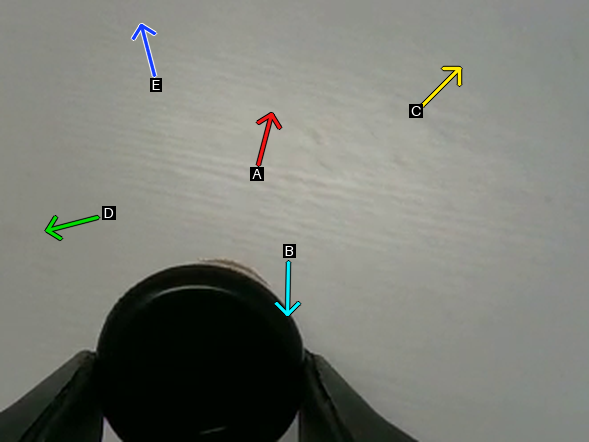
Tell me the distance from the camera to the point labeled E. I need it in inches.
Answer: 11.8 inches.
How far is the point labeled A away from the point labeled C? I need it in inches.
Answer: 3.1 inches.
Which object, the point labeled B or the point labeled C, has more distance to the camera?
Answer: The point labeled C.
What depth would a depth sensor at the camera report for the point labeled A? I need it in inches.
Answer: 11.6 inches.
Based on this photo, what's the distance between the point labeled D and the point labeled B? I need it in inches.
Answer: 7.4 inches.
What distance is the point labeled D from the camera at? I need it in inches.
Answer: 11.5 inches.
